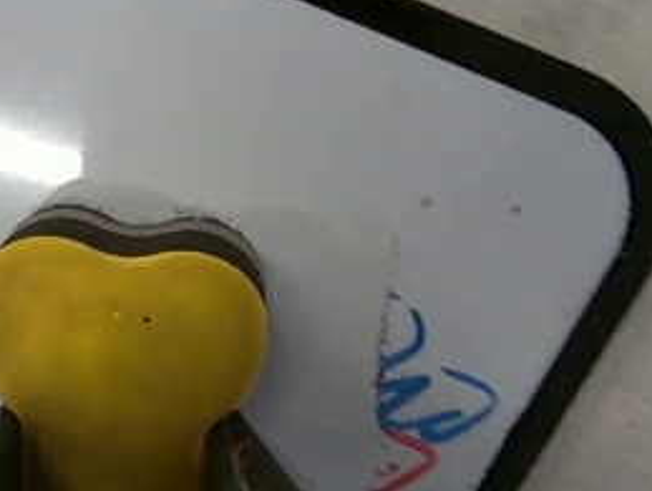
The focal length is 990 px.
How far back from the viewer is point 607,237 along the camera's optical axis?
0.148 metres

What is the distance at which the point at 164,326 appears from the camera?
0.127 meters

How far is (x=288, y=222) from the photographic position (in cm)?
14.6

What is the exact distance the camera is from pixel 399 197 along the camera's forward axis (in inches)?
5.77

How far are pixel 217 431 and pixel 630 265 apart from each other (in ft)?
0.208

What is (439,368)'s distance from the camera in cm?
15.4

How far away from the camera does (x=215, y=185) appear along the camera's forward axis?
14.3 cm

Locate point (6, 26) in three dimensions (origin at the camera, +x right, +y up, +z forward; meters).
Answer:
(-0.045, 0.031, 0.136)

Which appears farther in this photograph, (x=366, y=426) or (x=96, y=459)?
(x=366, y=426)

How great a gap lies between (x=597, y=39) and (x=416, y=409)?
0.060m

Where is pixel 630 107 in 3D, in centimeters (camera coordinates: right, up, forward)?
(4.1, 1.9, 14.7)

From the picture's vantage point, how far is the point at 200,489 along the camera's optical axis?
13.6 centimetres

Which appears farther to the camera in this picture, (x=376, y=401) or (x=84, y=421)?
(x=376, y=401)

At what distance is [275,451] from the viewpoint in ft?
0.518

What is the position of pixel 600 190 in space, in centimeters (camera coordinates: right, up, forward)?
(3.7, 0.7, 14.6)

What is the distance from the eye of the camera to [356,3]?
0.461 feet

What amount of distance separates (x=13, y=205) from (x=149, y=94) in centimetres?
2.7

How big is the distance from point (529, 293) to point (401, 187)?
25 millimetres

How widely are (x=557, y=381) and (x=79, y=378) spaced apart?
0.071m

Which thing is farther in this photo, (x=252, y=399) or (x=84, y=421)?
(x=252, y=399)
